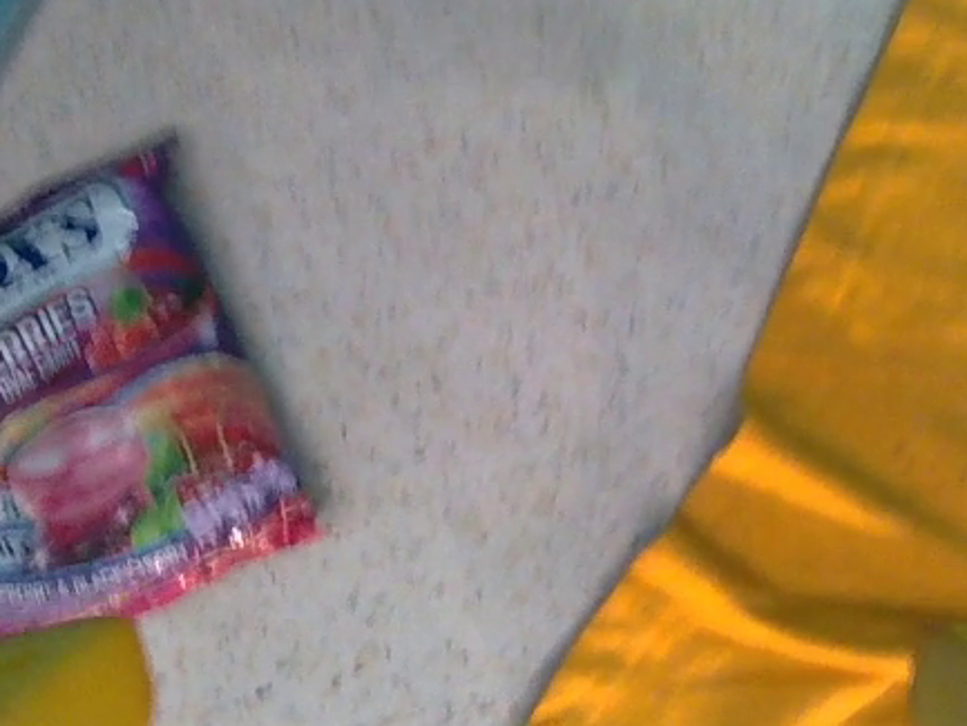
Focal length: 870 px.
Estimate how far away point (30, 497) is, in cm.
28.6
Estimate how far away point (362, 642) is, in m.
0.297
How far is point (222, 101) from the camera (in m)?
0.327
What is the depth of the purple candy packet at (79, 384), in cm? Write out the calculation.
True span ≈ 15.0 cm
Opposite edges: (6, 214), (173, 600)
Apparent span = √((173 − 6)² + (600 − 214)²) = 421 px
Depth = focal length × true span / apparent span = 870 × 15.0 / 421 = 31.0 cm
